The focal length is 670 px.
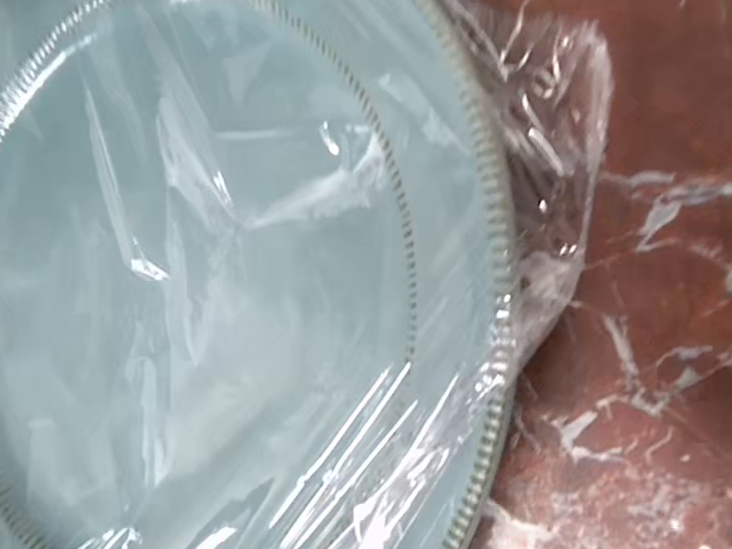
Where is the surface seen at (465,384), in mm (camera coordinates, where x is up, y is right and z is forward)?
(-23, 24, 152)

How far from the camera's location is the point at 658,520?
14.5 cm

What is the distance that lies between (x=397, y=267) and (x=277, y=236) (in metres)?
0.04

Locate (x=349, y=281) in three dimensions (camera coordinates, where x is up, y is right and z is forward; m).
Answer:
(-0.002, -0.003, 0.173)

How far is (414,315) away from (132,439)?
3.87 inches

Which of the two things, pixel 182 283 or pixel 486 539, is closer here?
pixel 486 539

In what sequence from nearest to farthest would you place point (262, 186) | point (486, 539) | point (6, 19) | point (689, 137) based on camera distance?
point (689, 137)
point (486, 539)
point (262, 186)
point (6, 19)

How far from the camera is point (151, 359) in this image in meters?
0.21

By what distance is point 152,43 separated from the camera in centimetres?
20.5

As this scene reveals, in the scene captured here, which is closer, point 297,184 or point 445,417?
point 445,417

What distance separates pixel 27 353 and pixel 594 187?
177 mm

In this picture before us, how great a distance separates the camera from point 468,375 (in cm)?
15.1

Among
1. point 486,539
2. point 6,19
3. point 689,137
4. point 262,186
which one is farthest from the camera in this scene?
point 6,19

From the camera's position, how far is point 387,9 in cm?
15.8

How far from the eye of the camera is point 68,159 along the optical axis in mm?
223

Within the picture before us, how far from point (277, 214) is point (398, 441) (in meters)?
0.06

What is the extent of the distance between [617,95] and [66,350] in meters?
0.17

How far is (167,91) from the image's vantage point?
8.05 inches

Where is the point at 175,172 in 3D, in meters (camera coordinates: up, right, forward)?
(0.027, -0.050, 0.204)

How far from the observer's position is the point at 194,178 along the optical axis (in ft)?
0.66

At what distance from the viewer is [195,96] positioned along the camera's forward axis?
20.0 centimetres

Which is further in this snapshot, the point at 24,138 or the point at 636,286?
the point at 24,138

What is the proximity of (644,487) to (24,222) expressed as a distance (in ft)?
0.63
